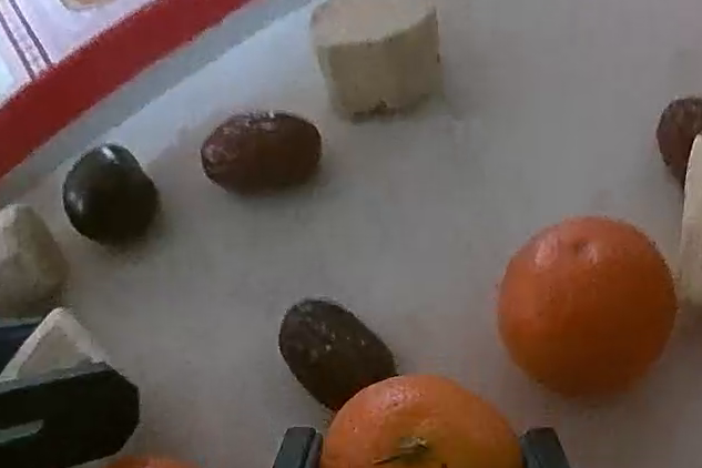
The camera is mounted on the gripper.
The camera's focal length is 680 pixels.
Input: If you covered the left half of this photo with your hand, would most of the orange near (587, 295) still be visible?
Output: yes
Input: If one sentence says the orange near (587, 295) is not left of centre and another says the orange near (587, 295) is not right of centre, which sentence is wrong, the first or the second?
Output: the second
